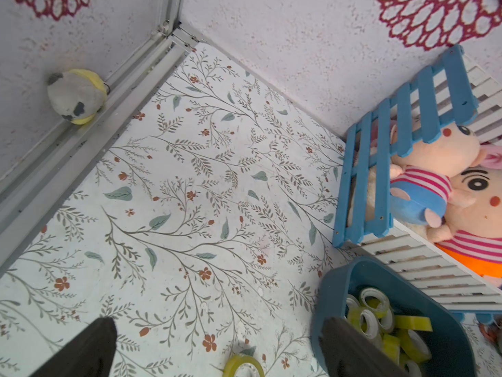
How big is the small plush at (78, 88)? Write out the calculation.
Actual size: about 7.3 cm
Edge pixels: (57, 112), (93, 72)
Size in the image = sqrt((93 - 57)^2 + (112 - 72)^2) = 54 px
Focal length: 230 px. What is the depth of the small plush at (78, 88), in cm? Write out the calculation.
Depth = focal length * actual size / size in the image = 230 * 7.3 / 54 = 31.1 cm
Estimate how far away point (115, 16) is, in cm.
35.5
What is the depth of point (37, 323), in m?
0.229
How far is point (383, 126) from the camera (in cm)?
42.9
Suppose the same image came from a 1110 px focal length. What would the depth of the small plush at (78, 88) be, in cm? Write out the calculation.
Depth = focal length * actual size / size in the image = 1110 * 7.3 / 54 = 150.1 cm
